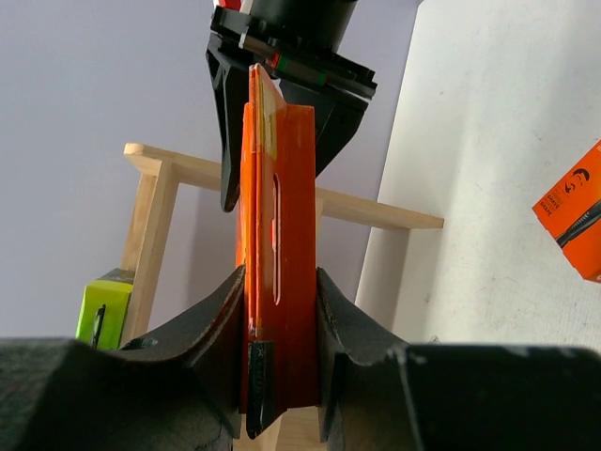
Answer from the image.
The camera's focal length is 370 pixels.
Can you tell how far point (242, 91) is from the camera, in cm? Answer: 21.4
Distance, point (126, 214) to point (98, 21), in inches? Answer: 14.2
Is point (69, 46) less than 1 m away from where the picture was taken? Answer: yes
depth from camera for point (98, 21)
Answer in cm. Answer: 67.7
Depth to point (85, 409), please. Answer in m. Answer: 0.034
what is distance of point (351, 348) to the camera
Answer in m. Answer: 0.071
